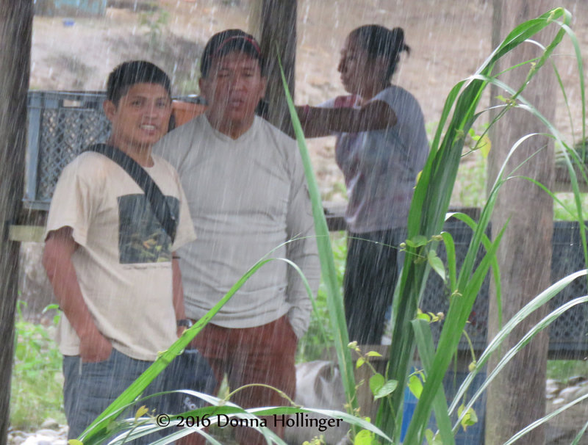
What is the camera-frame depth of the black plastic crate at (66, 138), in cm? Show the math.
Edges: (46, 90), (46, 210)
True size parallel to the image plane ≈ 33.2 cm
Size in the image = 210 − 90 = 120 px
Focal length ≈ 3950 px
Distance = focal length × true size ÷ size in the image = 3950 × 33.2 ÷ 120 = 1092.8 cm
